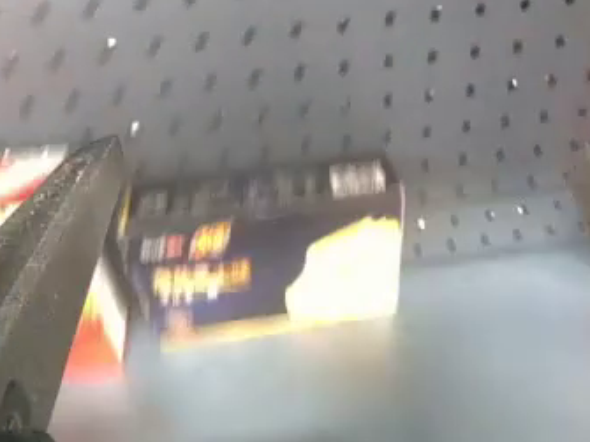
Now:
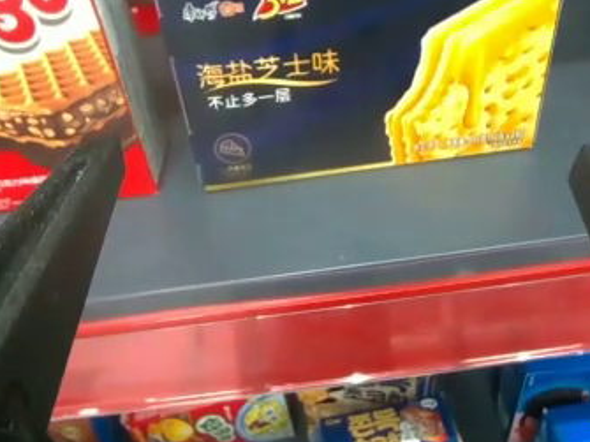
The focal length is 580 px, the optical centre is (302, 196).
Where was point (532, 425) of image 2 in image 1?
out of view
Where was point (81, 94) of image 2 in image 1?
out of view
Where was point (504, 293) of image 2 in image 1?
out of view
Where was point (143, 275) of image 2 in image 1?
out of view
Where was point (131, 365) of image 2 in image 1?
out of view
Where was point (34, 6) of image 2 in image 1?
out of view
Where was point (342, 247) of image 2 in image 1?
out of view
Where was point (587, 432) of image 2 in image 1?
out of view
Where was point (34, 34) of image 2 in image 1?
out of view
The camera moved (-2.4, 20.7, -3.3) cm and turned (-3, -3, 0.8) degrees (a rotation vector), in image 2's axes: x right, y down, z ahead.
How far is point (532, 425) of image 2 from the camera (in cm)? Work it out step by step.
Same point in image 1: out of view, so can't triangulate
Depth by eye ≈ 50.6 cm
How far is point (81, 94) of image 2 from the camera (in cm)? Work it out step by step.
Same point in image 1: out of view, so can't triangulate
Depth by eye ≈ 21.2 cm
